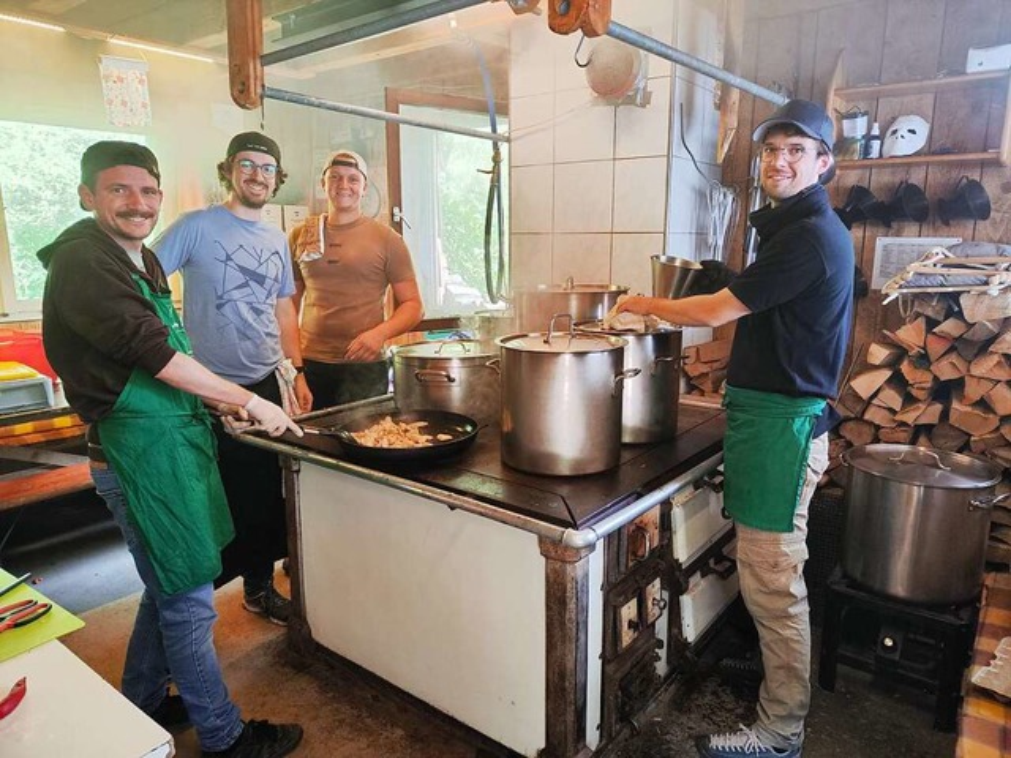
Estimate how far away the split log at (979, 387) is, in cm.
255.3
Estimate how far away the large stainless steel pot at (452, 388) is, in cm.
224.4
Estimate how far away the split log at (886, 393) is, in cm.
274.0
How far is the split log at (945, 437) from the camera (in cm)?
265.4
